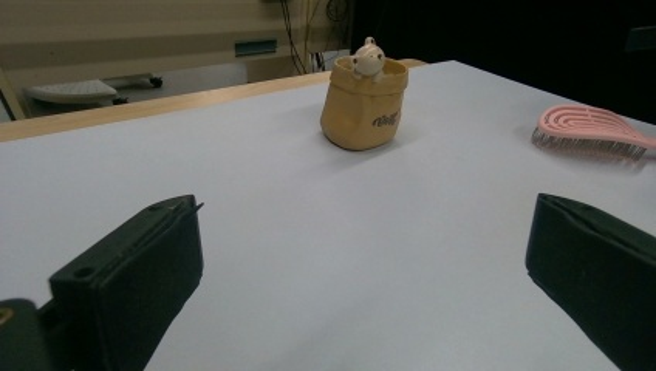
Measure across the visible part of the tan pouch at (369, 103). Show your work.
Real size: about 7.4 cm
Edges: (327, 95), (400, 110)
Apparent size = sqrt((400 - 327)^2 + (110 - 95)^2) = 75 px
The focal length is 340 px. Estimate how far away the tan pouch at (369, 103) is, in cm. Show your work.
Depth = focal length * real size / apparent size = 340 * 7.4 / 75 = 33.5 cm
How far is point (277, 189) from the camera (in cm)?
27.9
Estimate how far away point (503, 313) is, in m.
0.199
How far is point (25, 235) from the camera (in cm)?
21.2
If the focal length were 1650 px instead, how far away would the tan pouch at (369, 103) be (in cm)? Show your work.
Depth = focal length * real size / apparent size = 1650 * 7.4 / 75 = 162.8 cm
